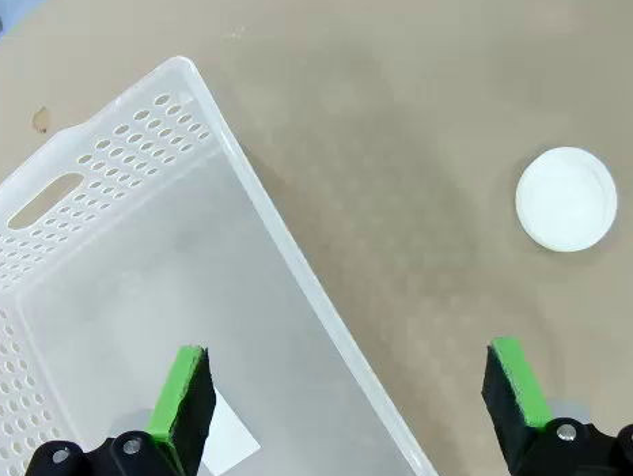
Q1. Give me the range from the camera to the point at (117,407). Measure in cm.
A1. 26.8

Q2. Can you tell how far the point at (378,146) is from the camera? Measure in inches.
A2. 10.1

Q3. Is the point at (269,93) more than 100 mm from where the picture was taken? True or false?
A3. True

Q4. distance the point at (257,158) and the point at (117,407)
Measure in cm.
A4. 16.9

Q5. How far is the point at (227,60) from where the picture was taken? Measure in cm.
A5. 27.6

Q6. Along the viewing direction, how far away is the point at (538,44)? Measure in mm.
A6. 246

